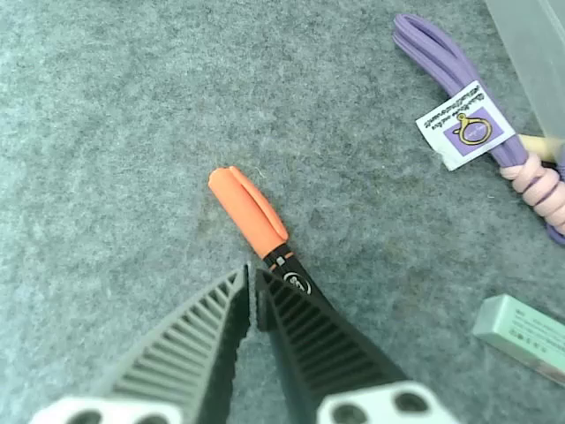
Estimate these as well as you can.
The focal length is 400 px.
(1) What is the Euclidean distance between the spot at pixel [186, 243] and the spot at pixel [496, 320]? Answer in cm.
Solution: 11.9 centimeters.
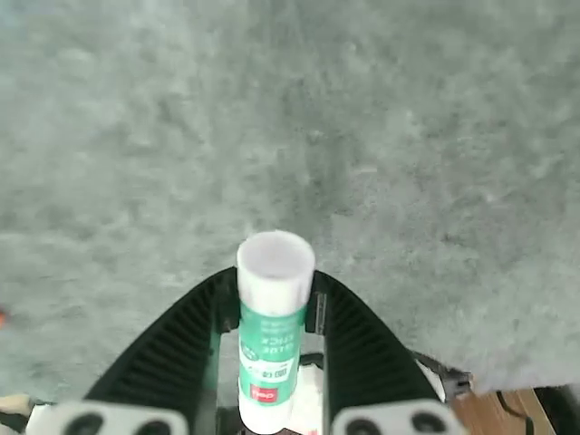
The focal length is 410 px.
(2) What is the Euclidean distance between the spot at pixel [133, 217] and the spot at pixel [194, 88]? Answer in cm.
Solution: 6.4 centimeters.
